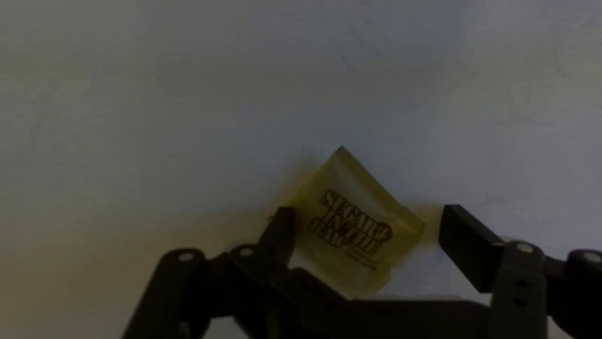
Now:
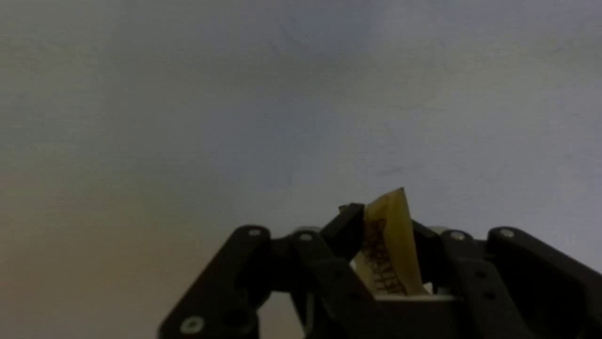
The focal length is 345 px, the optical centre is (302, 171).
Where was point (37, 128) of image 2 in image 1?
[53, 172]
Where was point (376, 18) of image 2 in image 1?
[471, 13]
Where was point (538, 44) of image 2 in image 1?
out of view
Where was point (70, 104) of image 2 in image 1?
[92, 140]
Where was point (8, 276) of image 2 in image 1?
out of view
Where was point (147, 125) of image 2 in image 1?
[187, 162]
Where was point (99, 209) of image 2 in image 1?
[131, 265]
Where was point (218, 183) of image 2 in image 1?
hidden
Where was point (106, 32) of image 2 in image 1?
[133, 50]
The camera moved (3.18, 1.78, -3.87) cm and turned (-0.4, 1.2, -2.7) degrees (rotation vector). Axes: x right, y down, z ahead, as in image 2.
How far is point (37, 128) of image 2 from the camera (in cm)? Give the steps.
Same point in image 1: (53, 172)
Lens distortion: small
Without the rotation = (53, 172) rotated by (0.4, -1.2, 2.7) degrees = (42, 158)
Shift in y = 158 - 128 = 30 px
Pixels from centre = 158 - 171 = -13 px
Depth = (focal length · move down - pixels from centre · move ahead) / shift = (345 · 1.78 - (-13) · (-3.87)) / 30 = (614.1 - 50.31) / 30 = 563.79 / 30 = 18.8 cm
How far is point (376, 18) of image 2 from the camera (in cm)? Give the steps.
Same point in image 1: (471, 13)
Lens distortion: small
Without the rotation = (471, 13) rotated by (0.4, -1.2, 2.7) degrees = (470, 20)
Shift in x = 470 - 376 = 94 px
Pixels from centre = 470 - 302 = 168 px
Depth = (focal length · move right - pixels from centre · move ahead) / shift = (345 · 3.18 - 168 · (-3.87)) / 94 = (1097.1 - (-650.16)) / 94 = 1747.26 / 94 = 18.6 cm
